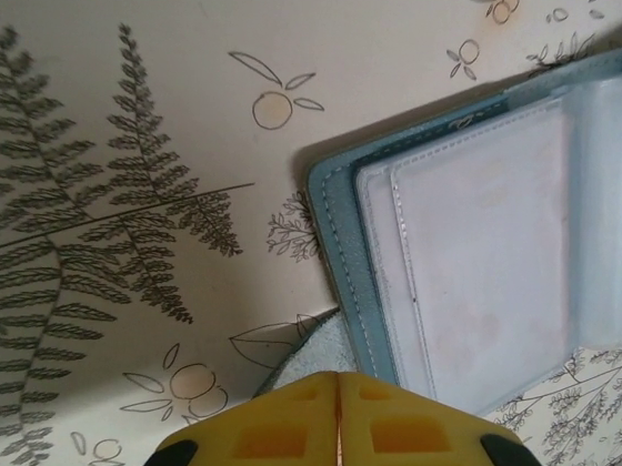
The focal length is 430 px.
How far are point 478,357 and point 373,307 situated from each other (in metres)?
0.043

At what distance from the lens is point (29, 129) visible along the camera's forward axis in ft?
0.254

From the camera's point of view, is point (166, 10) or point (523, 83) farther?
point (523, 83)

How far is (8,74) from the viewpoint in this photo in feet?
0.243

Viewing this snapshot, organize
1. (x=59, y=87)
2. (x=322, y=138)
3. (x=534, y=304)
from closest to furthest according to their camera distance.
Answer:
(x=59, y=87) < (x=322, y=138) < (x=534, y=304)

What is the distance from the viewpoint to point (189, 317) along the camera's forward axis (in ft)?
0.329

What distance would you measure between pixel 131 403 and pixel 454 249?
0.087 meters

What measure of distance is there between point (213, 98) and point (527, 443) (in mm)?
180

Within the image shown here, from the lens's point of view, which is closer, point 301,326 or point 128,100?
point 128,100

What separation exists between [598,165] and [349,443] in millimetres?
105

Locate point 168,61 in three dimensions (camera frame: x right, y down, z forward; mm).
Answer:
(-27, -32, 82)

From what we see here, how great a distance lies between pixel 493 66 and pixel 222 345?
98 millimetres

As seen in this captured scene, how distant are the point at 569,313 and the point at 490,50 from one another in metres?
0.088

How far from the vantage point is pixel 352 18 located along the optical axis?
0.301 ft

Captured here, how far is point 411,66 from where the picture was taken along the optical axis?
100mm

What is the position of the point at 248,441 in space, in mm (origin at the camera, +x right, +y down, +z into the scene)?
(-10, 34, 71)

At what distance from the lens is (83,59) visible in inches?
3.03

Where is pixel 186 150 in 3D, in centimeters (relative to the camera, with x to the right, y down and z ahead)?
(-2.5, -1.7, 8.8)

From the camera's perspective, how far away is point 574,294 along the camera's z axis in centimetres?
13.4

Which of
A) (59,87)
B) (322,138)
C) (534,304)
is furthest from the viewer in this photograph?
(534,304)

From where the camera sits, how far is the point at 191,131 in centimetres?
8.7

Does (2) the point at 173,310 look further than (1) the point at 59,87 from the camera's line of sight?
Yes

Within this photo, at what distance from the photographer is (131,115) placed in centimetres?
8.3
